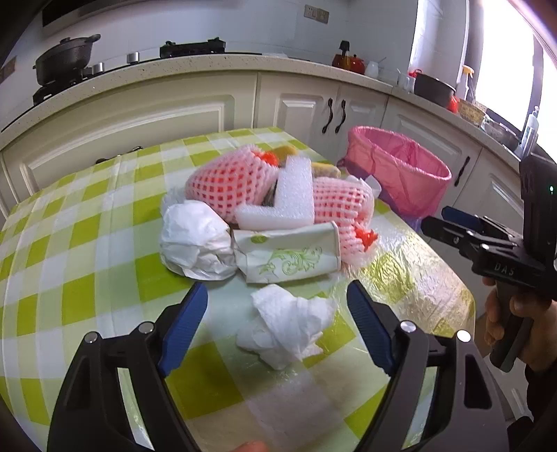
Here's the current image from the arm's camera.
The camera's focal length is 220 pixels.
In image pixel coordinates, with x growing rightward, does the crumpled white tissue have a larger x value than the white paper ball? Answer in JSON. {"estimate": "yes"}
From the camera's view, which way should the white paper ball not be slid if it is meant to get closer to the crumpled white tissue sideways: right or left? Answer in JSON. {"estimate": "left"}
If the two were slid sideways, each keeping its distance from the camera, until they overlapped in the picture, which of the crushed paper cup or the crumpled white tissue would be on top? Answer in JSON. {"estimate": "the crumpled white tissue"}
